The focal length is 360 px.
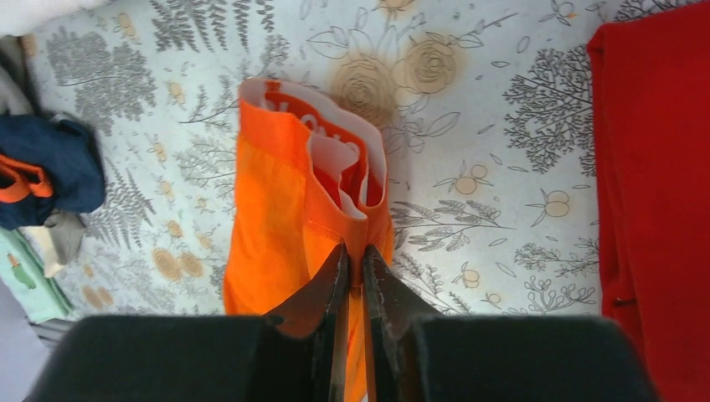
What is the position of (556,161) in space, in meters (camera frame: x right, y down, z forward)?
(0.098, -0.022, 0.178)

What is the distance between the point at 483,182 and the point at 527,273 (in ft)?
0.20

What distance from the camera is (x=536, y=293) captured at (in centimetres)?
21.2

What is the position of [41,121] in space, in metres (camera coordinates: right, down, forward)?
(-0.291, -0.077, 0.328)

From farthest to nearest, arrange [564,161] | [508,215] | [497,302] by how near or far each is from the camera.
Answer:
1. [497,302]
2. [508,215]
3. [564,161]

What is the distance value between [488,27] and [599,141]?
73 millimetres

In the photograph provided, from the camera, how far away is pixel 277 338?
0.110 ft

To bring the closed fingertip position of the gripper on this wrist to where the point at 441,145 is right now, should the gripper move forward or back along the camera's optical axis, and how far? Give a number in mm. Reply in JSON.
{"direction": "forward", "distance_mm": 51}

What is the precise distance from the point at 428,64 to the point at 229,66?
0.440 feet

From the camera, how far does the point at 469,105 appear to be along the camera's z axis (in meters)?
0.19

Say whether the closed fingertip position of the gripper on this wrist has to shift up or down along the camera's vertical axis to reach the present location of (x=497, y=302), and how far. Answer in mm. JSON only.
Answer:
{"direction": "down", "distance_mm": 43}

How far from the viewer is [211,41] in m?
0.24

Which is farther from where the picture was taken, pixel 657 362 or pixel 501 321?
pixel 657 362

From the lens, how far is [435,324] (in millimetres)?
33

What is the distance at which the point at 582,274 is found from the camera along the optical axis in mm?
196

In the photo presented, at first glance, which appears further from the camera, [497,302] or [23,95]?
[23,95]

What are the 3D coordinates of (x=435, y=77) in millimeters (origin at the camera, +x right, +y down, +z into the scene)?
(40, -66, 187)

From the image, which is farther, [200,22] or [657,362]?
[200,22]

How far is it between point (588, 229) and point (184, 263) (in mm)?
343

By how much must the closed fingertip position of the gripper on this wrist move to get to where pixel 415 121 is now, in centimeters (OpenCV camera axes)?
(3.2, -6.5, 5.1)

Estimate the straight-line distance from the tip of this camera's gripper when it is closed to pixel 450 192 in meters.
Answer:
0.08

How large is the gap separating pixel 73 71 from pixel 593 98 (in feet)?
1.28

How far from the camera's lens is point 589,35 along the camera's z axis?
15.3 cm

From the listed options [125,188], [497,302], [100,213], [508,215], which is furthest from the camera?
[100,213]

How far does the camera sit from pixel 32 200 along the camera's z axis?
36.5 cm

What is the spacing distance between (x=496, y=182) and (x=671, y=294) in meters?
0.09

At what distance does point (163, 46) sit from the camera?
0.840 ft
